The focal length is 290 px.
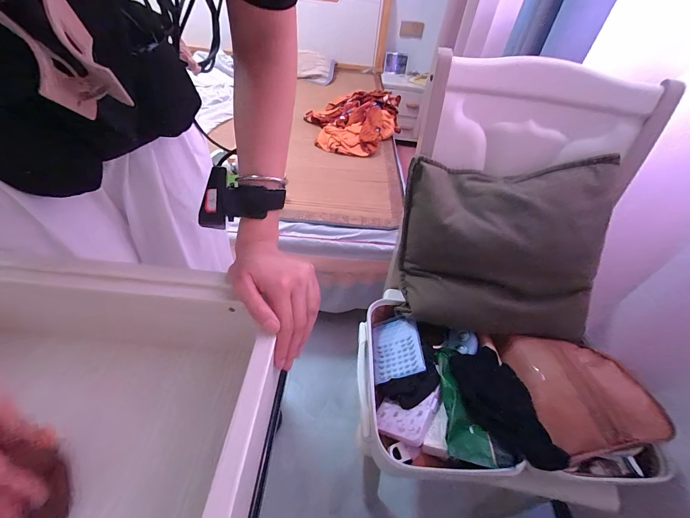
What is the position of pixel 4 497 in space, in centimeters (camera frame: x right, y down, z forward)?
(-28.6, 20.0, 24.8)

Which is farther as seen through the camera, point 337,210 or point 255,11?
point 337,210

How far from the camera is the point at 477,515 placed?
715 millimetres

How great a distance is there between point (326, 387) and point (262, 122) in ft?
2.862

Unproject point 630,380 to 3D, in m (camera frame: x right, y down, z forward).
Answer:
(0.441, 0.187, 0.455)

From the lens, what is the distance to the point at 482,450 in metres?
0.431

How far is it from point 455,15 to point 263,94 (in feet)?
6.826

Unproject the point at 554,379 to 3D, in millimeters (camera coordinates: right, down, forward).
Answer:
(347, 199, 489)

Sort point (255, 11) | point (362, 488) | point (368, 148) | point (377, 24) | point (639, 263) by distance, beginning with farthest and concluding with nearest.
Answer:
point (377, 24)
point (368, 148)
point (362, 488)
point (639, 263)
point (255, 11)

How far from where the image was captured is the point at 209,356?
393mm

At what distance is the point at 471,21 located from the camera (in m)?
1.525

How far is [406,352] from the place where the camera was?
21.61 inches

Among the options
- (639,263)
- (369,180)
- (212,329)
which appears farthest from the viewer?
(369,180)

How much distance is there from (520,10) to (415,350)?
127.7 cm

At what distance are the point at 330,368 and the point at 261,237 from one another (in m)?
0.786

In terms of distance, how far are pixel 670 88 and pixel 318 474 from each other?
46.85 inches

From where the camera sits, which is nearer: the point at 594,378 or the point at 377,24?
the point at 594,378

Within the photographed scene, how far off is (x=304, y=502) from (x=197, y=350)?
2.181 ft

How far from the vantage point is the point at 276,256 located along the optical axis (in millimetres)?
321

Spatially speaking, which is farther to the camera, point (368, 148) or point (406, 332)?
point (368, 148)

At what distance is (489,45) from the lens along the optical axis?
1.226m

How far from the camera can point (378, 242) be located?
2.715ft

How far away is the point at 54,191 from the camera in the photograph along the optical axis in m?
0.348
